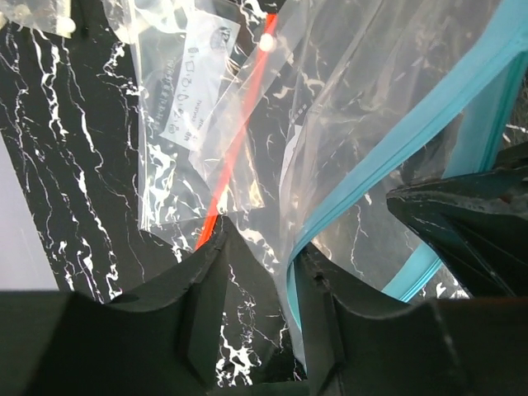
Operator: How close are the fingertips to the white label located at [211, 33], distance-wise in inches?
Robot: I'd put it at 10.2 inches.
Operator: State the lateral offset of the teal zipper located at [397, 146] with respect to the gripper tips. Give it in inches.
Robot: About 1.7 inches right, I think.
